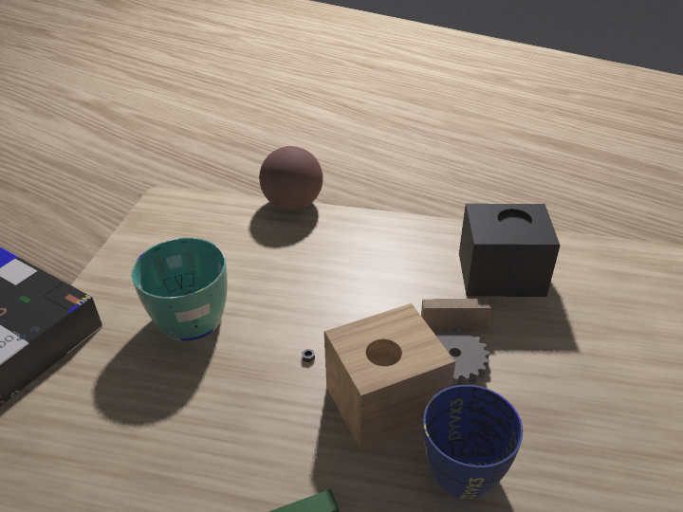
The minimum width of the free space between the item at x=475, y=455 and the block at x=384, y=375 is 0.012 m.
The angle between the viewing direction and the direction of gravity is 50°.
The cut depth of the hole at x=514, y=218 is 0.006 m.
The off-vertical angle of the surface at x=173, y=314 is 6°.
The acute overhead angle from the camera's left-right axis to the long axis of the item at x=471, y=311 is 1°.
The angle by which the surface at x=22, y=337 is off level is 0°.
